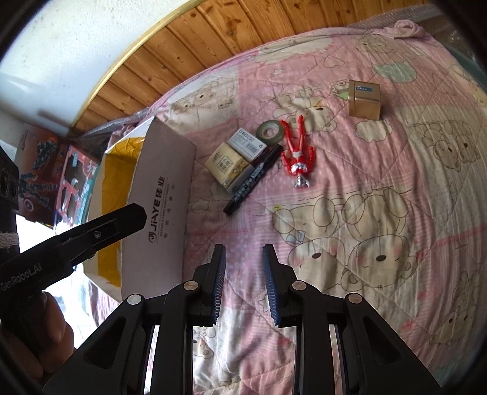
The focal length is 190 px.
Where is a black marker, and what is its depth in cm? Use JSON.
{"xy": [266, 163], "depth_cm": 27.7}
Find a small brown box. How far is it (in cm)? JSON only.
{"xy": [364, 95], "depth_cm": 19.2}
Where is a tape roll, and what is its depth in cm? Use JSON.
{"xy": [269, 132], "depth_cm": 30.0}
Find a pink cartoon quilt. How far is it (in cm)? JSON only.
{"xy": [389, 222], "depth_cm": 18.0}
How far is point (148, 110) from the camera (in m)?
0.564
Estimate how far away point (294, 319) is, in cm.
6.6
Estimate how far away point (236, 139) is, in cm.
30.8
